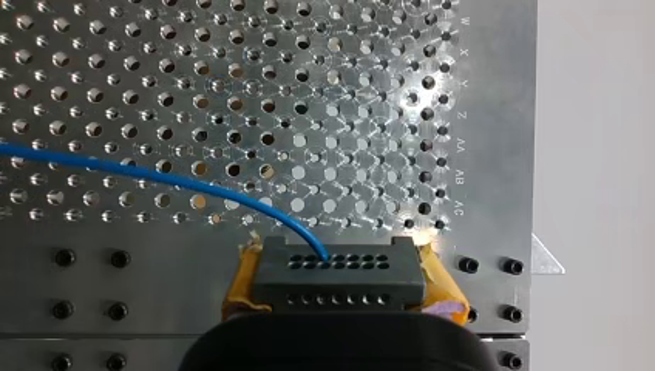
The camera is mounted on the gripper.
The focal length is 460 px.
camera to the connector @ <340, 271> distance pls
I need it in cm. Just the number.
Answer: 11.2
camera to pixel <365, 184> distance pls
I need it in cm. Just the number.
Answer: 29.0
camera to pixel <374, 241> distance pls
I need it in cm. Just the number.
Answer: 29.0
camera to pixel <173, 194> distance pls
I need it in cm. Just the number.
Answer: 27.7
